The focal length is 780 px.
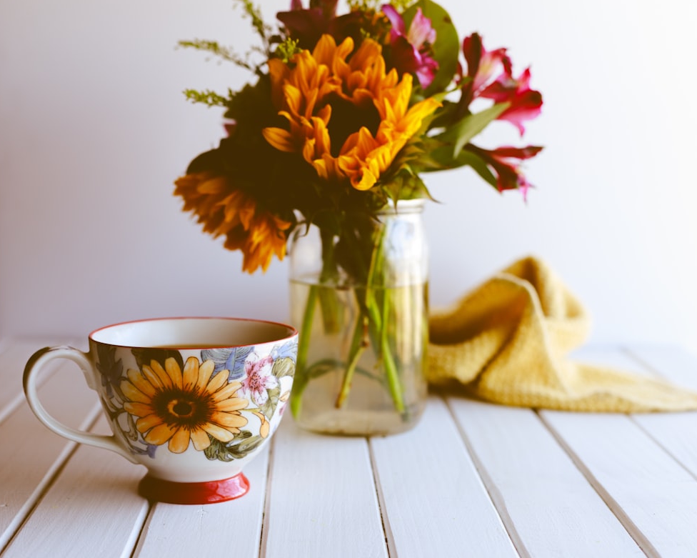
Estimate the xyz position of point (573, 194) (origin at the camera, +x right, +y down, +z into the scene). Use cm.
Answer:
(27, -10, 92)

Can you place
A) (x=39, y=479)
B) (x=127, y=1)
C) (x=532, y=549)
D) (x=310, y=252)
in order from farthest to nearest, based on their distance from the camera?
1. (x=127, y=1)
2. (x=310, y=252)
3. (x=39, y=479)
4. (x=532, y=549)

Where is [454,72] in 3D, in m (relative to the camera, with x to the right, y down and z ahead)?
(0.08, -0.15, 0.58)

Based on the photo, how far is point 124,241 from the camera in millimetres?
911

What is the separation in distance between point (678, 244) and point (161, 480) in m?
0.70

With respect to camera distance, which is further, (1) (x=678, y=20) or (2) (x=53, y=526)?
(1) (x=678, y=20)

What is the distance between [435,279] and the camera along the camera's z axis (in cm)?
93

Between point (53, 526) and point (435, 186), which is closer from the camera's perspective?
point (53, 526)

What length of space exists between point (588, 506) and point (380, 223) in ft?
0.81

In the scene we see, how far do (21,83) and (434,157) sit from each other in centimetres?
54

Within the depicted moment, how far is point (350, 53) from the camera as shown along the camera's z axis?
0.54 meters

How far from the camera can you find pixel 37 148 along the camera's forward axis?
894 mm

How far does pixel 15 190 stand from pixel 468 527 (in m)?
0.68

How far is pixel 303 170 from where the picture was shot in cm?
53

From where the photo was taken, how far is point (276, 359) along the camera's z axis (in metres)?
0.47

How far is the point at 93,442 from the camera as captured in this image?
0.47 metres

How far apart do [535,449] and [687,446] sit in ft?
0.40

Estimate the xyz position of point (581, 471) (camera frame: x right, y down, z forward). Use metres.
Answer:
(0.16, 0.14, 0.55)

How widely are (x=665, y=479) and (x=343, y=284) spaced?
269mm

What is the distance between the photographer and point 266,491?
509 millimetres

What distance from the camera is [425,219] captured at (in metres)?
0.91

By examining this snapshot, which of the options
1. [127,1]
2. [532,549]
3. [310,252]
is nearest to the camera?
[532,549]

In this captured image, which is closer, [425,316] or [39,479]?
[39,479]
